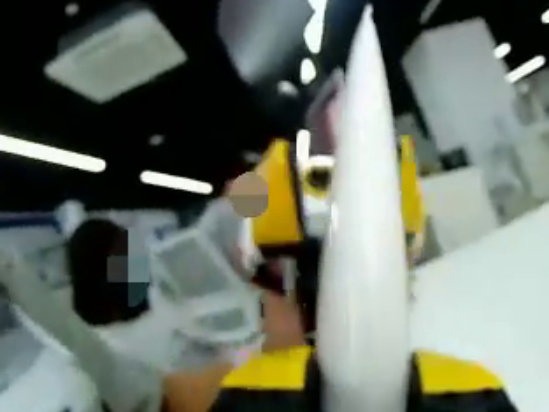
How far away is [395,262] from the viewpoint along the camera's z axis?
10.2 cm

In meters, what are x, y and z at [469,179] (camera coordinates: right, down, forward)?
(1.089, -0.147, 1.898)

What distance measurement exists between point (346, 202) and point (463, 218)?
6.724 feet

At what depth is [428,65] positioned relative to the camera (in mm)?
4317

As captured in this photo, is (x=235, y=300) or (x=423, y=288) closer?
(x=423, y=288)

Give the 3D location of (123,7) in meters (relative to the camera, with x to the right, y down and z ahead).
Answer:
(-1.121, -1.302, 2.169)

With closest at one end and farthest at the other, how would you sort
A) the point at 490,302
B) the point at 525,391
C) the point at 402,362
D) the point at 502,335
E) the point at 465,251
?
the point at 402,362 → the point at 525,391 → the point at 502,335 → the point at 490,302 → the point at 465,251

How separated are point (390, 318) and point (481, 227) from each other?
2.096 meters

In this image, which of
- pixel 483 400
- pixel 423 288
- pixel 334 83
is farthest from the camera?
pixel 334 83

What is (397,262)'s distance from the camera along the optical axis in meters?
0.102

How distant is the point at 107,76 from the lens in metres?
2.708

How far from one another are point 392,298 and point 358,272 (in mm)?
12

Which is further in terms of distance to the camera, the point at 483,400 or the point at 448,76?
the point at 448,76

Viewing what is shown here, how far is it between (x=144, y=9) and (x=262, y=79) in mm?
1650

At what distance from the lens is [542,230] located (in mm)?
456

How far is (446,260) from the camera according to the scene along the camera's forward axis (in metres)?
0.572

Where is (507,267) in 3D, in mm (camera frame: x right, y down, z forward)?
(290, 82, 402)

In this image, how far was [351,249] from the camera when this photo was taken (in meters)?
0.103

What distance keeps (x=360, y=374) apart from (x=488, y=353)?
0.230 metres

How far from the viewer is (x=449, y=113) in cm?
422.2

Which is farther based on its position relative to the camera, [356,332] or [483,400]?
[356,332]

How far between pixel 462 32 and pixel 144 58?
3.983 metres

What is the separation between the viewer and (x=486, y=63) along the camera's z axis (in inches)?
159.96
